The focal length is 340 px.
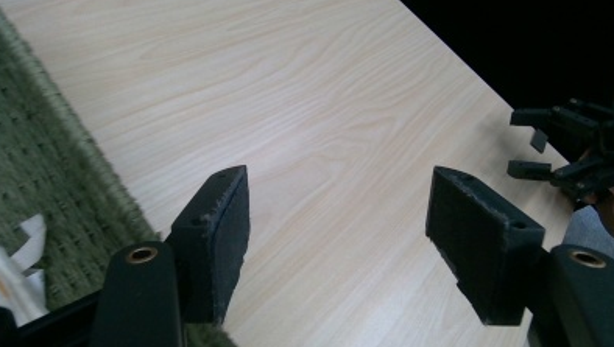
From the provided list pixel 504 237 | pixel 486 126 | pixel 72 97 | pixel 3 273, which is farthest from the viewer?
pixel 486 126

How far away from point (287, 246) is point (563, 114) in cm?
36.3

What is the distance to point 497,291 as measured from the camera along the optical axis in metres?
0.072

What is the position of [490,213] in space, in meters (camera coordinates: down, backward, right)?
(0.009, -0.073, 0.040)

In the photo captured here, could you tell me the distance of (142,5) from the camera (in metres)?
0.331

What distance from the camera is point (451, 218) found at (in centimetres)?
8.9

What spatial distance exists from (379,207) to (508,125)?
0.925 feet

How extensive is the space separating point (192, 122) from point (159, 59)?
0.073 meters

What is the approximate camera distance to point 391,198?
330mm

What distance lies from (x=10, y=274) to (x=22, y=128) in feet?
0.353

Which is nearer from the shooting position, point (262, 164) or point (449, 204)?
point (449, 204)

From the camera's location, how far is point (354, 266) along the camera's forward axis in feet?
0.921

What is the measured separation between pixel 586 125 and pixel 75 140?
1.542 ft

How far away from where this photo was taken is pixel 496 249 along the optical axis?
7.1 centimetres

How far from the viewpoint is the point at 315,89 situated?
1.193 feet

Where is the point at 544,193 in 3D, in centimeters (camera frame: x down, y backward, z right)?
(2.6, -42.4, 30.2)

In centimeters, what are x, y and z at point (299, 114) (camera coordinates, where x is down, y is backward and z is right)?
(-5.9, -33.9, -0.7)

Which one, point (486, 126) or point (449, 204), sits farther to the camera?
point (486, 126)

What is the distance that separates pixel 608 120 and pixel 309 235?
35.7 cm

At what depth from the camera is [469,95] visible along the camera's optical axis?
47.2 cm

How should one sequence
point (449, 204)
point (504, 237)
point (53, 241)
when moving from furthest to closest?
1. point (53, 241)
2. point (449, 204)
3. point (504, 237)

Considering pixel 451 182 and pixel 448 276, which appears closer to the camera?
pixel 451 182

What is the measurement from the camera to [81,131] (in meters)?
0.131
